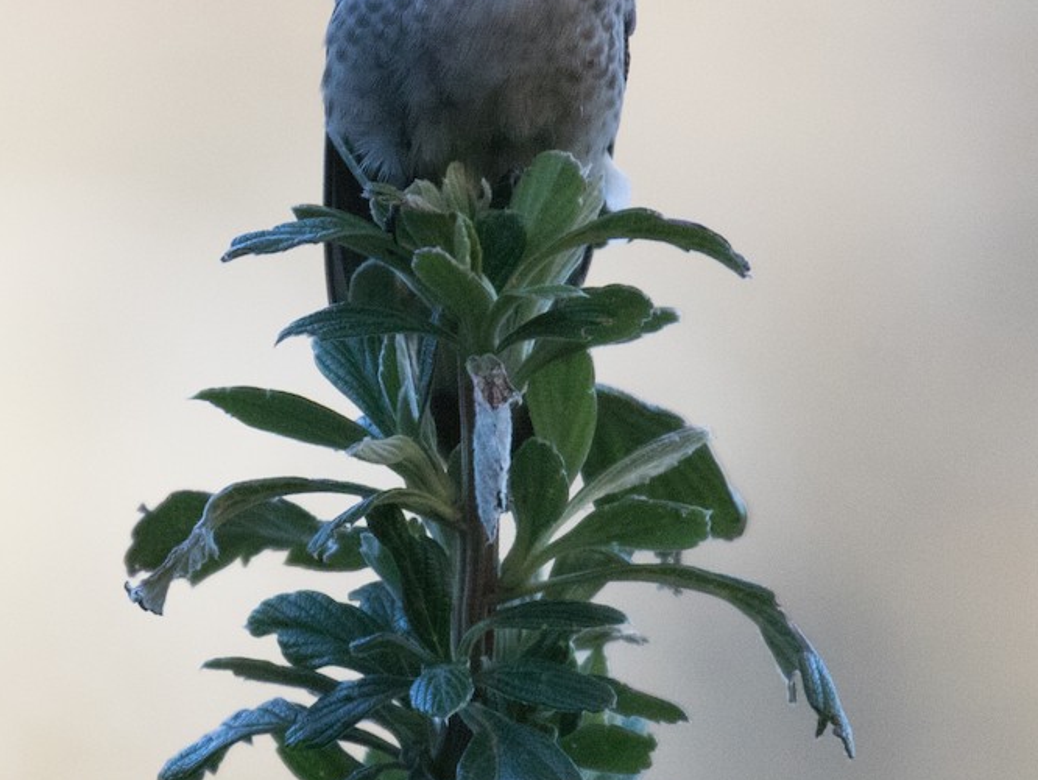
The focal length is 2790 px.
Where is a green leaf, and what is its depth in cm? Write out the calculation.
Position in the image: (747, 606)
Endpoints: (589, 553), (851, 732)
Apparent span = sqrt((851 - 589)^2 + (732 - 553)^2) = 317 px
Physical span: about 3.3 cm
Distance from the camera = focal length * physical span / apparent span = 2790 * 3.3 / 317 = 29.0 cm
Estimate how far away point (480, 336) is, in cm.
29.0
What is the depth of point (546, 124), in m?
0.41
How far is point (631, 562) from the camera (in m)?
0.29
